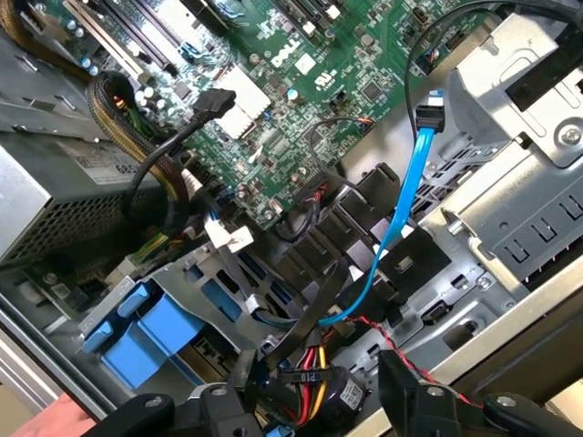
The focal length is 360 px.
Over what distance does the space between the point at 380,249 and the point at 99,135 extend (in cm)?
21.3

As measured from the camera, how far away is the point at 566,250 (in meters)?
0.213

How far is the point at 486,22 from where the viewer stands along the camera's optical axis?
0.913ft

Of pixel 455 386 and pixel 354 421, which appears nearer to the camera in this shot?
pixel 455 386

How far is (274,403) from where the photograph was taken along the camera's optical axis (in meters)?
0.182

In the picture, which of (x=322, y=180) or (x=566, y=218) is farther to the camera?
(x=322, y=180)

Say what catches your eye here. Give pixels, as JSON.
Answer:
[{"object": "blue data cable", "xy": [404, 210]}]

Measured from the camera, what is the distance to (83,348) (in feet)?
0.613

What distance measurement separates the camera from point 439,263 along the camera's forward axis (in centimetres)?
22.1

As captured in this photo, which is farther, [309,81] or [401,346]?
[309,81]

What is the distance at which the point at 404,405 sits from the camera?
0.329 feet

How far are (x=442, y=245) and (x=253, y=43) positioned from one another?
0.218m

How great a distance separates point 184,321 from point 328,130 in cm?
19.1

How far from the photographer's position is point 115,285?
23.9cm

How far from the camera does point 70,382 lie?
187 millimetres

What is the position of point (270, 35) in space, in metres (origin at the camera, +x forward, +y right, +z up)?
(0.292, -0.017, 0.154)

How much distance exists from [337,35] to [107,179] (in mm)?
206

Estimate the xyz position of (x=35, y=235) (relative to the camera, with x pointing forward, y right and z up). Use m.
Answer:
(0.192, -0.138, -0.007)
